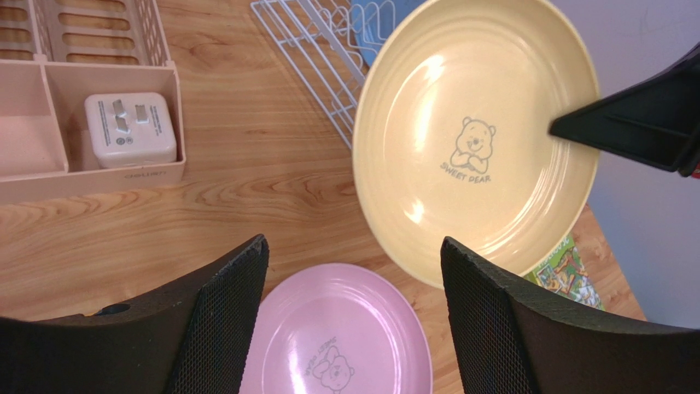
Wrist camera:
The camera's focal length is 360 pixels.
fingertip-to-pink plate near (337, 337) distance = 23 centimetres
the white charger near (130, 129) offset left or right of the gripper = left 18 centimetres
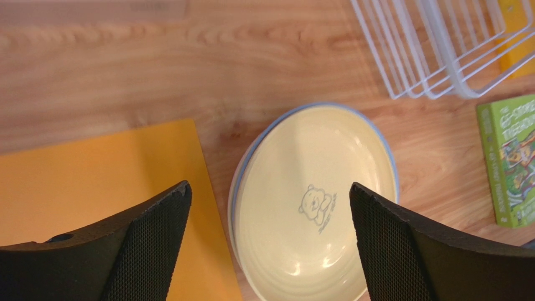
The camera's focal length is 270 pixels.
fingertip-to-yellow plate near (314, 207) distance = 17 centimetres
